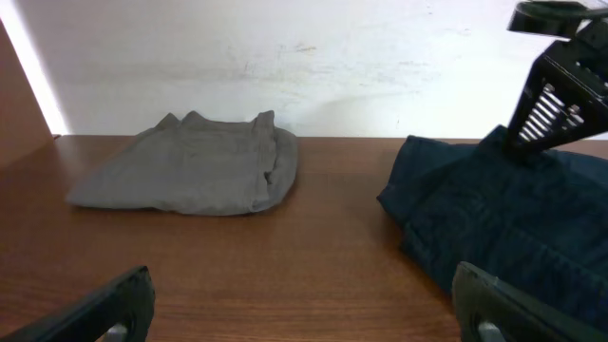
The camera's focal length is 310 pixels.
Query: gripper pushed 0.23 metres where it points... still short of the navy cloth at (x=499, y=213)?
A. Yes
B. No
Result: B.
Query: Checking alignment with the navy cloth at (x=499, y=213): does the arm go left or right?
A. left
B. right
Result: B.
